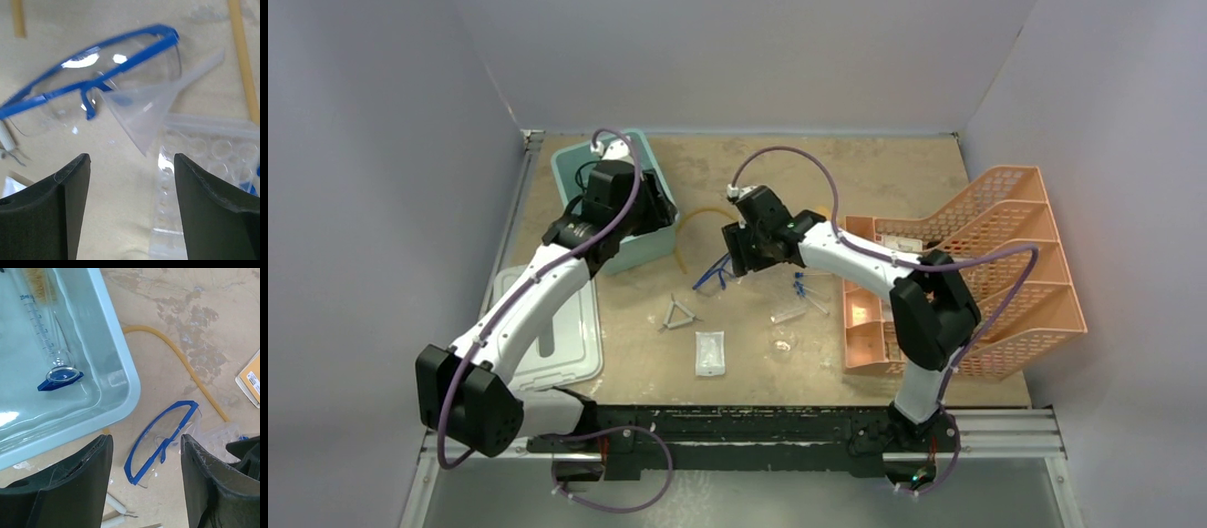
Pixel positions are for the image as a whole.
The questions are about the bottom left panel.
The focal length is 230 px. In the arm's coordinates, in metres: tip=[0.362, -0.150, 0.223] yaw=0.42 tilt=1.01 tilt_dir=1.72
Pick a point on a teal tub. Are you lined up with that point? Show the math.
Teal tub: pixel (115, 349)
Going straight down, the gripper lands at: (95, 433)
Error right in the picture ≈ -0.008 m (as if seen from straight overhead; perspective puts the point's pixel right of the landing spot)
Error up in the picture ≈ 0.078 m
Picture right, in the arm's axes = (cos(yaw), sin(yaw)) = (cos(0.42), sin(0.42)) = (0.913, 0.408)
Picture up, in the arm's axes = (-sin(yaw), cos(yaw)) = (-0.408, 0.913)
Move = error right · picture right + error up · picture up = -0.008 · (0.913, 0.408) + 0.078 · (-0.408, 0.913) = (-0.039, 0.068) m
New position = tip + move = (0.362, -0.150) + (-0.039, 0.068) = (0.323, -0.082) m
Length of the move = √((-0.039)² + 0.068²) = 0.078 m
Lined up (within 0.02 m)? 0.078 ≥ 0.02, so no
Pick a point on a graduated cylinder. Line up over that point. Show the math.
Graduated cylinder: pixel (47, 327)
Going straight down, the gripper lands at: (95, 433)
Error right in the picture ≈ -0.072 m
Error up in the picture ≈ 0.141 m
Picture right, in the arm's axes = (cos(yaw), sin(yaw)) = (cos(0.42), sin(0.42)) = (0.913, 0.408)
Picture up, in the arm's axes = (-sin(yaw), cos(yaw)) = (-0.408, 0.913)
Move = error right · picture right + error up · picture up = -0.072 · (0.913, 0.408) + 0.141 · (-0.408, 0.913) = (-0.123, 0.099) m
New position = tip + move = (0.362, -0.150) + (-0.123, 0.099) = (0.239, -0.051) m
Length of the move = √((-0.123)² + 0.099²) = 0.158 m
Lined up to begin with (within 0.02 m)? 0.158 ≥ 0.02, so no
